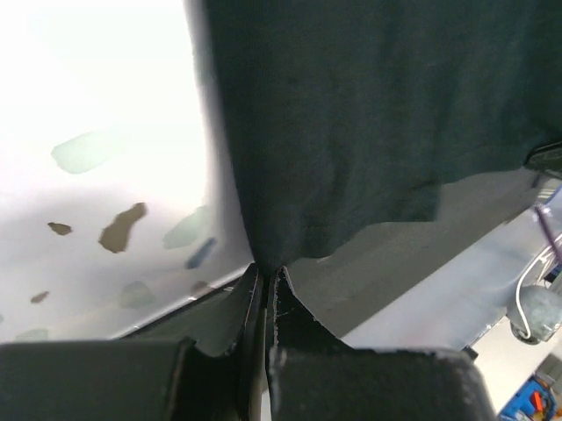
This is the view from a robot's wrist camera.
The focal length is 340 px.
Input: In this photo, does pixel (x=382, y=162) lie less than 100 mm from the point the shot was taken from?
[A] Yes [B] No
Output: [B] No
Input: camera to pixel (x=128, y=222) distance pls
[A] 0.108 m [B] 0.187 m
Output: [A] 0.108 m
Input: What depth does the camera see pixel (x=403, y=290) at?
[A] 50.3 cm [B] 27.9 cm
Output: [B] 27.9 cm
